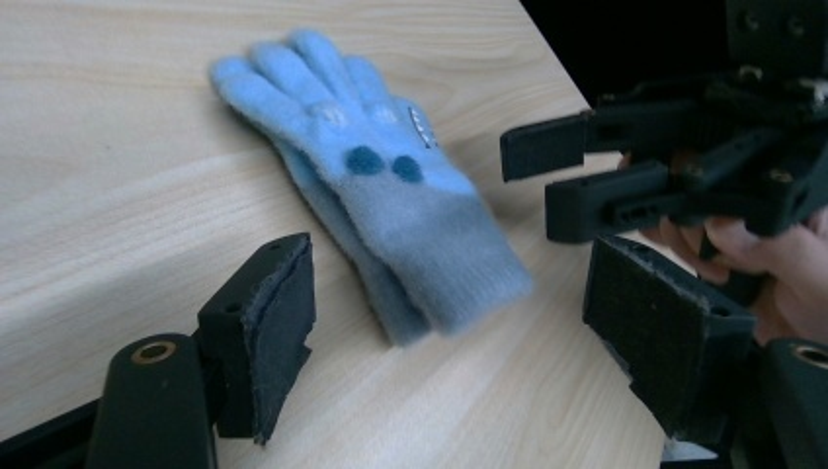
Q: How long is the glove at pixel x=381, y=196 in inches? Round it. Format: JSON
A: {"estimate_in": 5}
